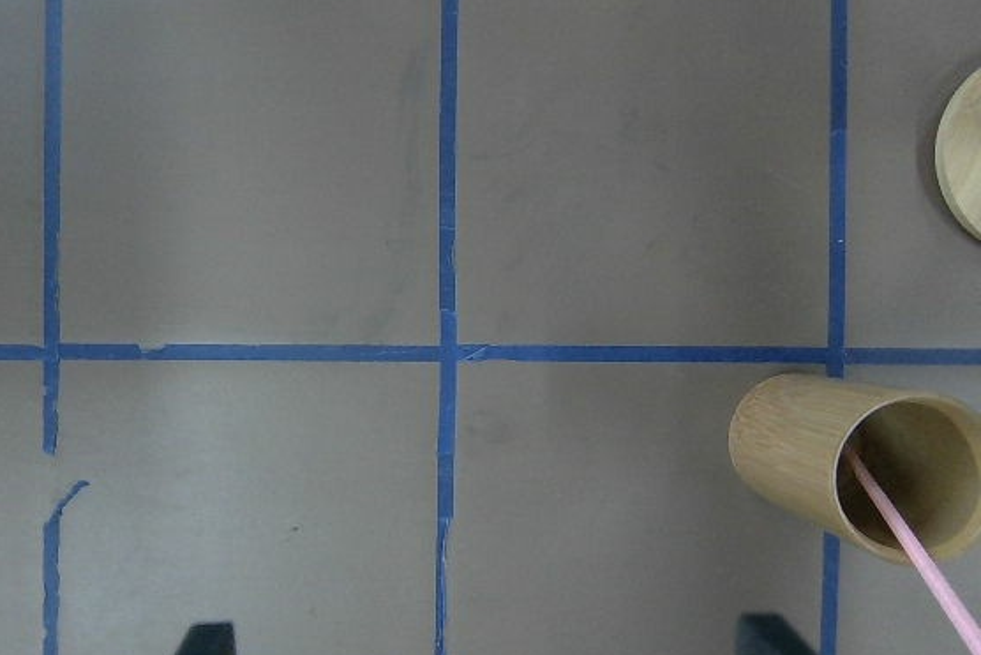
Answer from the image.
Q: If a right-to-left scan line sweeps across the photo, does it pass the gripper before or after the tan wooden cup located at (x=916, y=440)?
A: after
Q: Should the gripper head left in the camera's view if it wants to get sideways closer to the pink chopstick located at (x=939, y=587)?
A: no
